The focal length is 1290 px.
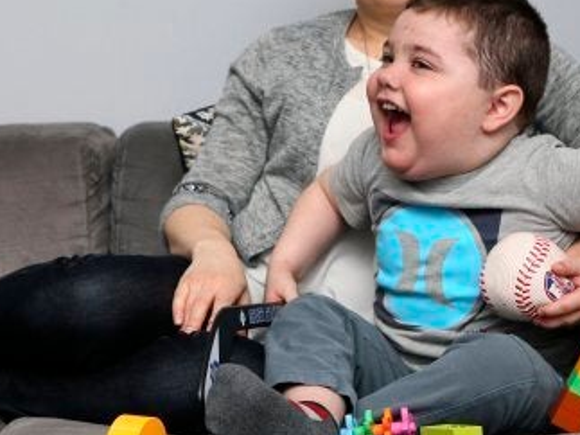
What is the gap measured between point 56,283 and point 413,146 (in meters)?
0.48

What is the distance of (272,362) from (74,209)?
90 cm

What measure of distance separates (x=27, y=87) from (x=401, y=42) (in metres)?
1.15

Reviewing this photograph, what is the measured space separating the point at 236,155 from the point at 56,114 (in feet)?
2.32

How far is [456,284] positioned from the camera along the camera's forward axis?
1516 mm

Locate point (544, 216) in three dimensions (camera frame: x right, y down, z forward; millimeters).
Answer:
(300, -1, 1520)

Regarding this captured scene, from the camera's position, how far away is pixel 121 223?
2.23m

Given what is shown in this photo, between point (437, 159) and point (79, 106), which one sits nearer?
point (437, 159)

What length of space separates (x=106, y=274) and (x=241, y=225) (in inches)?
11.6

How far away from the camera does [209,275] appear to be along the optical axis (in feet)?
5.44

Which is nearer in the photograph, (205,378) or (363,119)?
(205,378)

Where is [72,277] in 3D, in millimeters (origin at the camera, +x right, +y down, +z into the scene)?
(-272, 75, 1614)

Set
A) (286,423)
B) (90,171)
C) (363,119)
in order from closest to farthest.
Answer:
1. (286,423)
2. (363,119)
3. (90,171)

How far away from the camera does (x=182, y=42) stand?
8.16 feet

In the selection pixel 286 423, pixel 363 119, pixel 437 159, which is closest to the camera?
pixel 286 423

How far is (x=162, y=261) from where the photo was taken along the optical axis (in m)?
1.72

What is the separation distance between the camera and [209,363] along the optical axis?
1.46m

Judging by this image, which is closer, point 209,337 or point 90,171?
point 209,337

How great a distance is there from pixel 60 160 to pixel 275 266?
0.70m

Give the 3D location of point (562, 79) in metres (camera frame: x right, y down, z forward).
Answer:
(0.37, -0.19, 1.76)

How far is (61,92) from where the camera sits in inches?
99.0

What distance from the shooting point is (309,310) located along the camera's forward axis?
1.50m

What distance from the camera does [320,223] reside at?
171 centimetres
